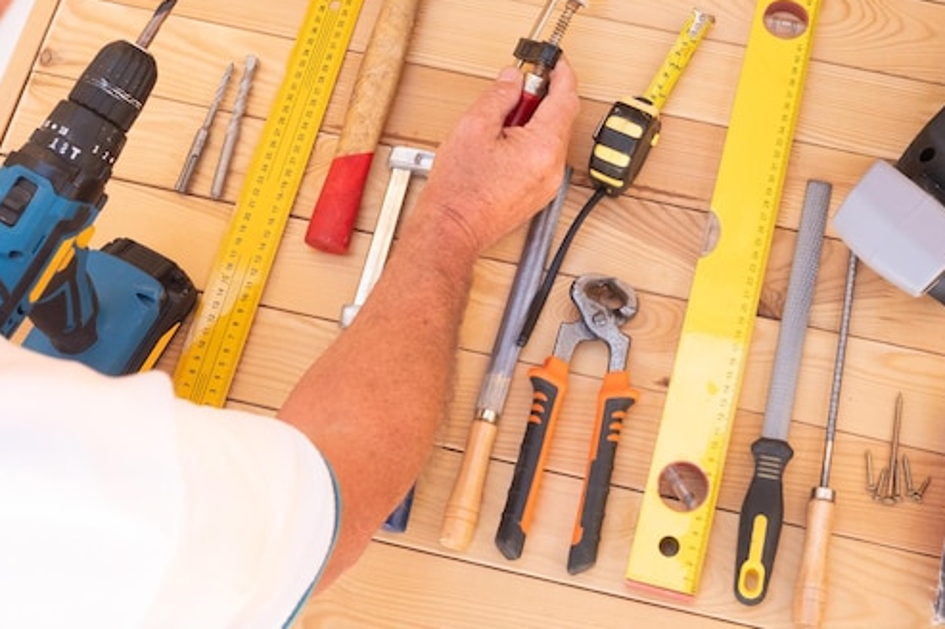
the drill battery pack near (117,311) to the spot at (531,171) straight line = 26.3 centimeters.
measured depth of the drill battery pack = 95.0 centimeters.
estimated 3D distance, the spot at (794,41) to the spot at (405,449) = 37.9 centimeters.
the spot at (794,41) depth beyond the spot at (405,449) = 17.1 centimeters.
range to the spot at (439,307) = 92.1 centimeters.
